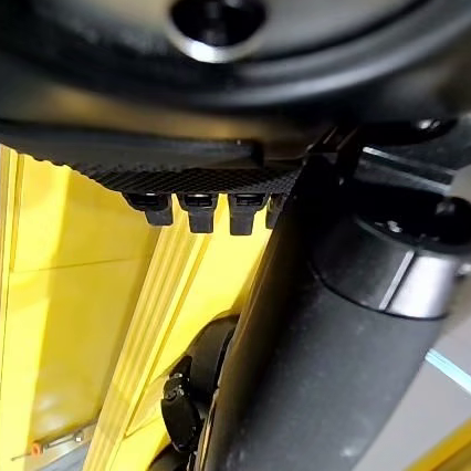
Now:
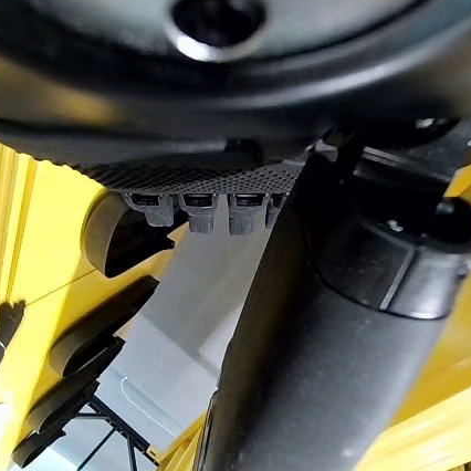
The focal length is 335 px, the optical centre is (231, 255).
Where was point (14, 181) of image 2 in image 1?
[157, 331]
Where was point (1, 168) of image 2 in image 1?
[149, 319]
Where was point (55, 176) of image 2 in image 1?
[186, 324]
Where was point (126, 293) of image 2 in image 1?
hidden
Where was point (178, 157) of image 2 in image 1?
on the gripper
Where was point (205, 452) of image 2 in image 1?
on the gripper
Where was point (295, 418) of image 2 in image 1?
on the gripper
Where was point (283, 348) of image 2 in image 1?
on the gripper
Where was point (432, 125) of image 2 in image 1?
on the gripper
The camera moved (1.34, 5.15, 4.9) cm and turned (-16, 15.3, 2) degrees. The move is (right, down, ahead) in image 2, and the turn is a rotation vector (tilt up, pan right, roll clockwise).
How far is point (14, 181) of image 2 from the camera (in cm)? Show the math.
In image 1: (157, 331)
Lens distortion: small
With the camera's turn undone = (157, 331) rotated by (16, -15.3, -2) degrees = (59, 243)
Disparity in y = 243 - 181 = 62 px
Pixels from centre = 243 - 255 = -12 px
Depth = (focal length * move down - pixels from centre * move ahead) / disparity = (335 * 5.15 - (-12) * 4.9) / 62 = (1725.25 - (-58.8)) / 62 = 1784.05 / 62 = 28.8 cm
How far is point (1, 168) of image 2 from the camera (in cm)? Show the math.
In image 1: (149, 319)
Lens distortion: small
With the camera's turn undone = (149, 319) rotated by (16, -15.3, -2) degrees = (48, 231)
Disparity in y = 231 - 168 = 63 px
Pixels from centre = 231 - 255 = -24 px
Depth = (focal length * move down - pixels from centre * move ahead) / disparity = (335 * 5.15 - (-24) * 4.9) / 63 = (1725.25 - (-117.6)) / 63 = 1842.85 / 63 = 29.3 cm
